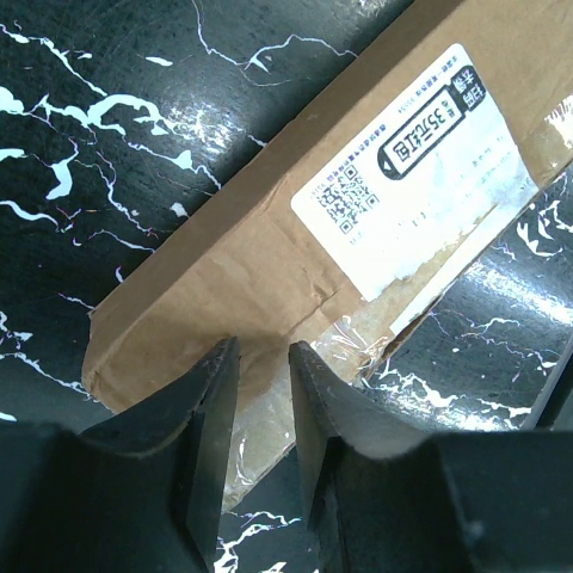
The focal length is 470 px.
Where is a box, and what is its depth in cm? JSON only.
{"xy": [291, 257], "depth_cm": 14.6}
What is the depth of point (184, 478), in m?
0.07
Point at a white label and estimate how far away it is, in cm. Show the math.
Position in the image: (432, 176)
Edge pixels: (341, 268), (501, 116)
Size in pixels = √((501 - 341)² + (268 - 116)²) = 221 px
Actual size ≈ 7.5 cm
Distance from the camera = focal length · actual size / size in pixels = 470 · 7.5 / 221 = 16.0 cm
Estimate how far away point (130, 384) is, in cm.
14.2
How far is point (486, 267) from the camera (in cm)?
26.2
